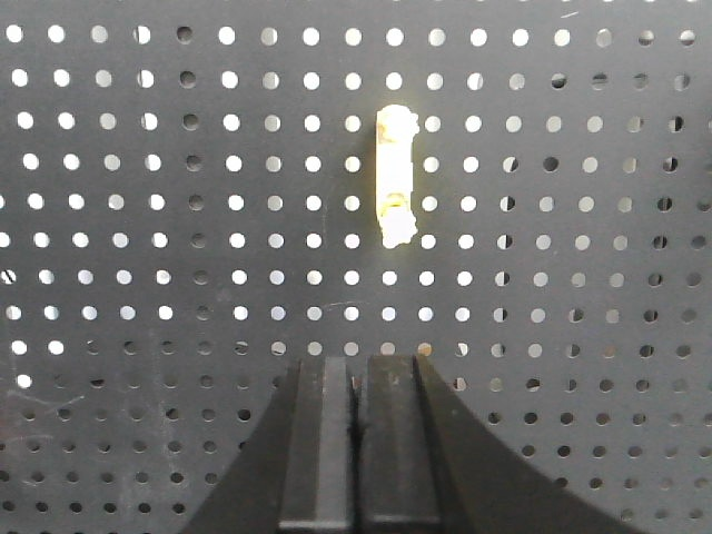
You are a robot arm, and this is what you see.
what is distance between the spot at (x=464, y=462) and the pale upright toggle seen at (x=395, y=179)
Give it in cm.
approx 14.2 cm
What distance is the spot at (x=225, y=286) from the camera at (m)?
It's about 0.235 m away.
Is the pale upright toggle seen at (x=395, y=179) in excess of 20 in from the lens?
nope
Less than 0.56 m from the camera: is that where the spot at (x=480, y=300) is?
yep
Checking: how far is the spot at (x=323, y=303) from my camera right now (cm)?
I'd say 23.6 cm.
